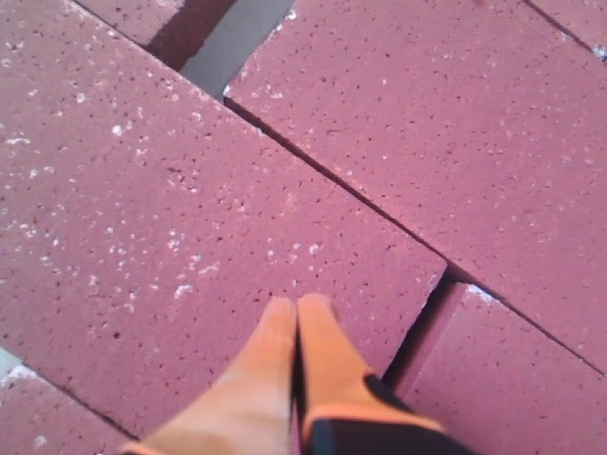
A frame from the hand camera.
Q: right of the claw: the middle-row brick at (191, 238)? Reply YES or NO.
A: NO
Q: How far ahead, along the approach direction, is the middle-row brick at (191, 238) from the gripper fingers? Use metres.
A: Roughly 0.062 metres ahead of the tips.
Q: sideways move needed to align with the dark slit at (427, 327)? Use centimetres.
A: My estimate is 5.1 centimetres right.
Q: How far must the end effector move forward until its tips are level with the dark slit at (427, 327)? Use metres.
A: Still 0.056 metres.
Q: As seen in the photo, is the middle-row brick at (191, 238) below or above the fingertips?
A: In the photo, the middle-row brick at (191, 238) is above the fingertips.
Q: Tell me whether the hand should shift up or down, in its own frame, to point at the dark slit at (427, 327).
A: It's down.
